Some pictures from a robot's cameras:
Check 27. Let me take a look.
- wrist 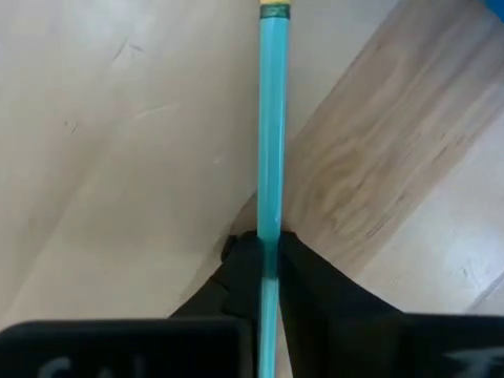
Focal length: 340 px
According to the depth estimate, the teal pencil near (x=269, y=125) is 3.6 in from the camera.
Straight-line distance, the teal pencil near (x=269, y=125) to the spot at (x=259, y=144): 0.3 in.
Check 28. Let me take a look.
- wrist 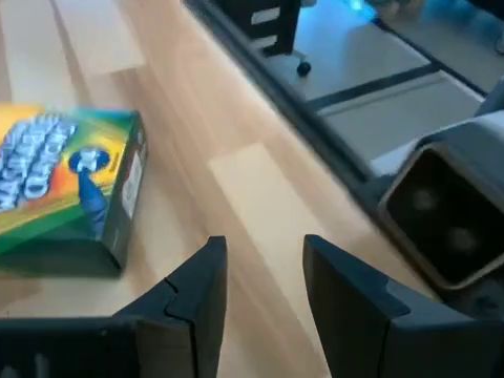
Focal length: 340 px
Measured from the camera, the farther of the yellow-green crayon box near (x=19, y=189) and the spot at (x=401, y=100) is the spot at (x=401, y=100).
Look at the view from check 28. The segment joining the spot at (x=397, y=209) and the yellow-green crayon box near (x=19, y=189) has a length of 5.8 in.
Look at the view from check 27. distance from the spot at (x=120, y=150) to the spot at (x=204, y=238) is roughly 1.5 in
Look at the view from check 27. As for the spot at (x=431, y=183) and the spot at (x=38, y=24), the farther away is the spot at (x=431, y=183).
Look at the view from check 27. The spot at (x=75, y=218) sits 4.0 in from the camera.
